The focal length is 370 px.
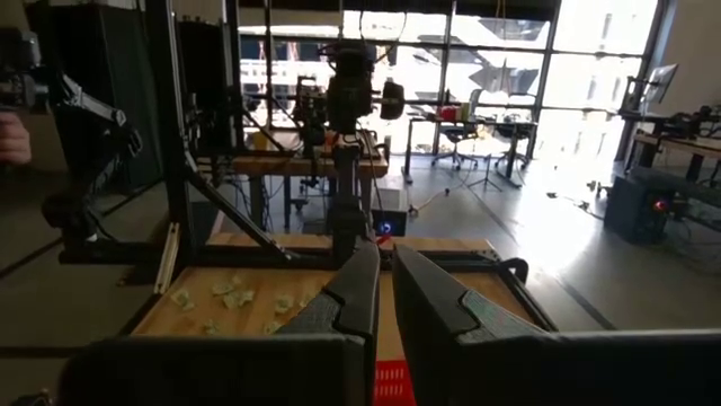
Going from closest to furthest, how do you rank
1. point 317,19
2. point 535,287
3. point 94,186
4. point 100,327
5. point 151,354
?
point 151,354, point 94,186, point 100,327, point 535,287, point 317,19

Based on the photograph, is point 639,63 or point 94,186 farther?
point 639,63

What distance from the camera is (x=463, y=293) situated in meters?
0.074

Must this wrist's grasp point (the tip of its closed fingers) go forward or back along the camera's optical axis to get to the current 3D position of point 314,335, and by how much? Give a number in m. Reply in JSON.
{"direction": "back", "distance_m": 0.052}

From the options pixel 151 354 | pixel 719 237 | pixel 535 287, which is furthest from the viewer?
pixel 719 237

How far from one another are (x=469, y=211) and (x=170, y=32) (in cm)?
316.9

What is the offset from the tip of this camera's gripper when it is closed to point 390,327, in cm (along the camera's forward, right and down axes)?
(54.9, 4.7, 21.0)

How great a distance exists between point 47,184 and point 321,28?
11.349ft

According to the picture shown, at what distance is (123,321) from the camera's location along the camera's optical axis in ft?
6.042

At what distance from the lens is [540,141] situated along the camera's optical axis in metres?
4.844

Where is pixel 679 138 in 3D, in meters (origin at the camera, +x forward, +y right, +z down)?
(3.098, 2.747, -0.531)

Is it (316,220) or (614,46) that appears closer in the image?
(316,220)

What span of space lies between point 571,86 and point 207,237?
16.722 feet

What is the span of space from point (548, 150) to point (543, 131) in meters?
0.269

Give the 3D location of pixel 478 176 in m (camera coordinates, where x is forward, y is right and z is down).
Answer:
(4.641, 1.516, -0.303)

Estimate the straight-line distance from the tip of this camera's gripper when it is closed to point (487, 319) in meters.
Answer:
0.047

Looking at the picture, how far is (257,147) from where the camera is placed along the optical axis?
1938 mm

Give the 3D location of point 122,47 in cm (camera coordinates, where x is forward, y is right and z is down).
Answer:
(315.9, -205.8, -132.6)

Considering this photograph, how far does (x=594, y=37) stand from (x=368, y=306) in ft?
18.783

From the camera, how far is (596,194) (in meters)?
3.876

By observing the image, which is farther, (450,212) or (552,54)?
(552,54)

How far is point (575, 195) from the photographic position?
12.909 ft

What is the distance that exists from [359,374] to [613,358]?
25 mm

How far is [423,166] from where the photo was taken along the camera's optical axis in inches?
192.12

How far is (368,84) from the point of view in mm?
601

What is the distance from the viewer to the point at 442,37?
4546mm

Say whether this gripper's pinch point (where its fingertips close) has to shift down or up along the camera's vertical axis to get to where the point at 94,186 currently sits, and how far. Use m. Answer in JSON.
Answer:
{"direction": "up", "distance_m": 0.050}
